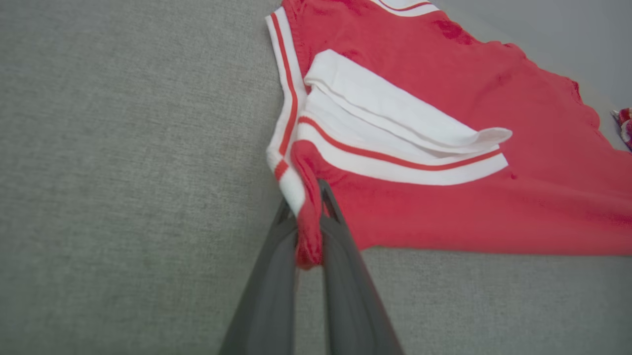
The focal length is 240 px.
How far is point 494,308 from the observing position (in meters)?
0.15

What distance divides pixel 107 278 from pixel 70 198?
0.132 feet

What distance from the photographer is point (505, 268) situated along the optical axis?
16.3 centimetres

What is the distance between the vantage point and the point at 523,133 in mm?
217

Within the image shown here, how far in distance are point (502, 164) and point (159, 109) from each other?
23.8cm

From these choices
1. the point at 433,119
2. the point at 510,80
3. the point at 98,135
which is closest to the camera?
the point at 98,135

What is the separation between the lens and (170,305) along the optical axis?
0.336ft

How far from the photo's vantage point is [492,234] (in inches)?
6.30

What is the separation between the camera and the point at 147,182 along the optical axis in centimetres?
11.5

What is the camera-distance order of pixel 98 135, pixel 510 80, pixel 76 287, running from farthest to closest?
1. pixel 510 80
2. pixel 98 135
3. pixel 76 287

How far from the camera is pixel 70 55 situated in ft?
0.41

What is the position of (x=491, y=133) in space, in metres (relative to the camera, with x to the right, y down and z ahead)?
(0.130, -0.027, 0.174)

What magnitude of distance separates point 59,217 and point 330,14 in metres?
0.21

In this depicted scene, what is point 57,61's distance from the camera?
0.402 feet

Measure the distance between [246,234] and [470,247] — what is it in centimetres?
14.2

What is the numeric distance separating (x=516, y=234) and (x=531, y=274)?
34mm

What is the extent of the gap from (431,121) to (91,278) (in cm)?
20.8

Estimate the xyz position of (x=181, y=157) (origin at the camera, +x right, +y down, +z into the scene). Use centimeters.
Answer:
(-6.9, -0.7, 12.3)

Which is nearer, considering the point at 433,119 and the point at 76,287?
the point at 76,287

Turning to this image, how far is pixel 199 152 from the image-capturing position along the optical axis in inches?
4.99

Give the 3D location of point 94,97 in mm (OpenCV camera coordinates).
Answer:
(-115, -38, 121)

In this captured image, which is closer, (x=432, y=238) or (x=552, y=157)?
(x=432, y=238)

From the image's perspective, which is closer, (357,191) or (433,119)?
(357,191)
